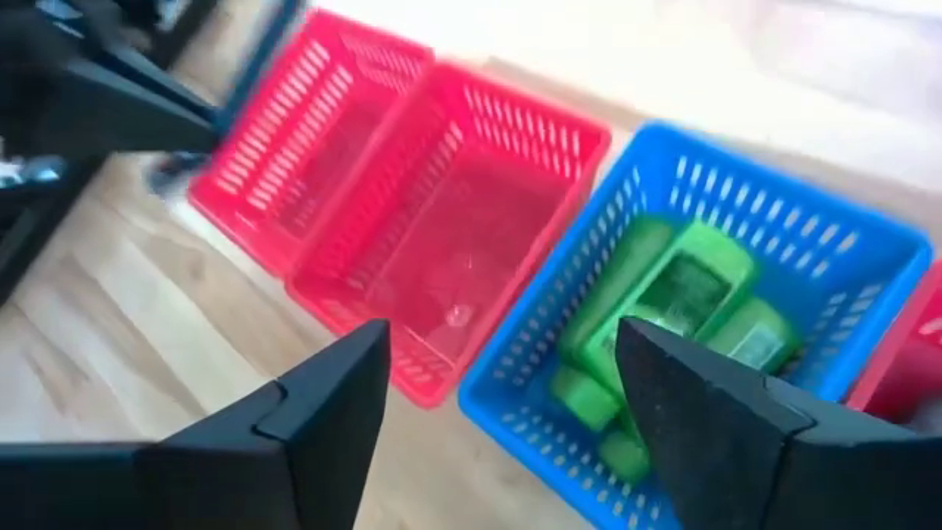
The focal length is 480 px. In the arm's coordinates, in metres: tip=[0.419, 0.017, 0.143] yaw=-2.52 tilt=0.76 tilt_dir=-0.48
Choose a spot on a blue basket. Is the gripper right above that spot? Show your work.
Blue basket: at (842, 258)
Spot straight below the gripper: (593, 375)
Offset right in the image ≈ 0.099 m
Offset up in the image ≈ 0.044 m
Image right, in the arm's axes = (cos(yaw), sin(yaw)) = (cos(-2.52), sin(-2.52)) = (-0.813, -0.582)
Image up, in the arm's axes = (-sin(yaw), cos(yaw)) = (0.582, -0.813)
Move = offset right × image right + offset up × image up = 0.099 × (-0.813, -0.582) + 0.044 × (0.582, -0.813) = (-0.055, -0.093) m
Target = tip + move = (0.419, 0.017) + (-0.055, -0.093) = (0.364, -0.076) m
Distance to move = √((-0.055)² + (-0.093)²) = 0.108 m
Lined up (within 0.02 m)? 0.108 ≥ 0.02, so no
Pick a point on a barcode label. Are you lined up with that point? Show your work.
Barcode label: at (760, 343)
Spot straight below the gripper: (593, 375)
Offset right in the image ≈ 0.064 m
Offset up in the image ≈ 0.012 m
Image right, in the arm's axes = (cos(yaw), sin(yaw)) = (cos(-2.52), sin(-2.52)) = (-0.813, -0.582)
Image up, in the arm's axes = (-sin(yaw), cos(yaw)) = (0.582, -0.813)
Move = offset right × image right + offset up × image up = 0.064 × (-0.813, -0.582) + 0.012 × (0.582, -0.813) = (-0.045, -0.047) m
Target = tip + move = (0.419, 0.017) + (-0.045, -0.047) = (0.374, -0.030) m
Distance to move = √((-0.045)² + (-0.047)²) = 0.065 m
Lined up (within 0.02 m)? 0.065 ≥ 0.02, so no
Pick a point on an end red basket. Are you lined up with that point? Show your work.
End red basket: at (449, 214)
Spot straight below the gripper: (593, 375)
Offset right in the image ≈ -0.089 m
Offset up in the image ≈ 0.103 m
Image right, in the arm's axes = (cos(yaw), sin(yaw)) = (cos(-2.52), sin(-2.52)) = (-0.813, -0.582)
Image up, in the arm's axes = (-sin(yaw), cos(yaw)) = (0.582, -0.813)
Move = offset right × image right + offset up × image up = -0.089 × (-0.813, -0.582) + 0.103 × (0.582, -0.813) = (0.132, -0.032) m
Target = tip + move = (0.419, 0.017) + (0.132, -0.032) = (0.551, -0.015) m
Distance to move = √(0.132² + (-0.032)²) = 0.136 m
Lined up (within 0.02 m)? 0.136 ≥ 0.02, so no
